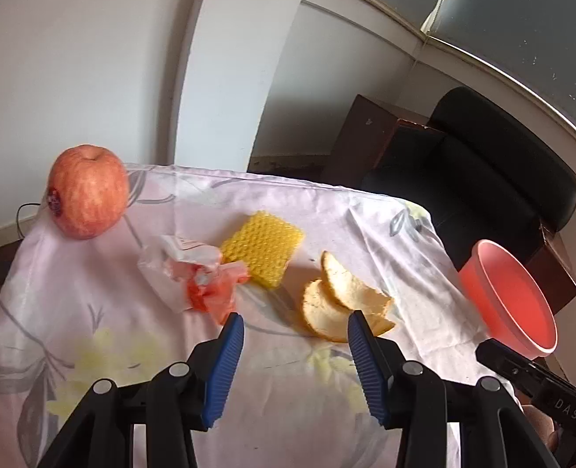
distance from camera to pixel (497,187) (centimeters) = 85.8
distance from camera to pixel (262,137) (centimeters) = 117.8
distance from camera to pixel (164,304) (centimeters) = 18.3
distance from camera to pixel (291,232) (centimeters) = 26.2
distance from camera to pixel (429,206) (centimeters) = 76.1
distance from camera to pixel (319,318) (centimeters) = 21.0
